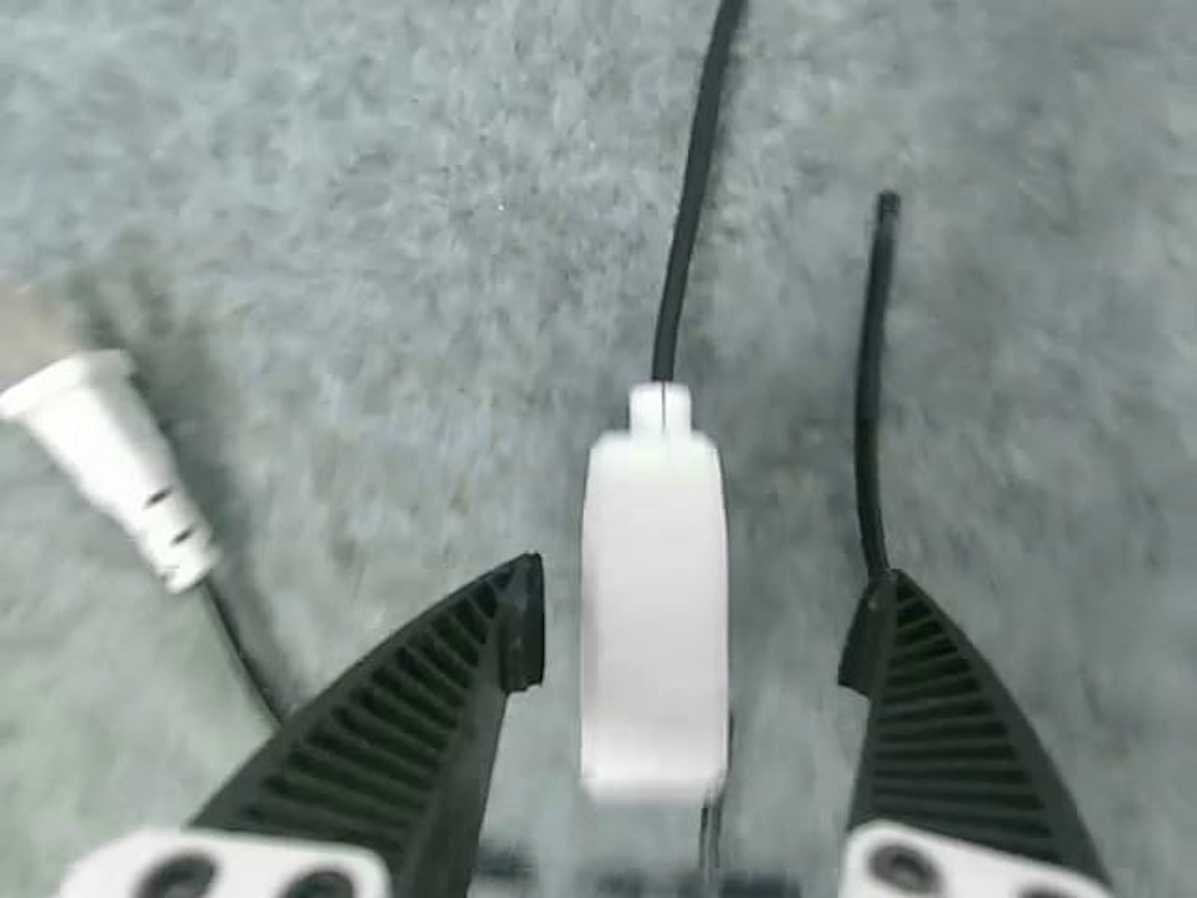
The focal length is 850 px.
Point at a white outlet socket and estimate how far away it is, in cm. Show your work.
Location: (653, 620)
Edge pixels: (582, 594), (728, 594)
Size in pixels = 728 − 582 = 146 px
Actual size ≈ 2.1 cm
Depth = focal length × actual size / size in pixels = 850 × 2.1 / 146 = 12.2 cm
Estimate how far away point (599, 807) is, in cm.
15.7
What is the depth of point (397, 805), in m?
0.084
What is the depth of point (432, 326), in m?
0.151
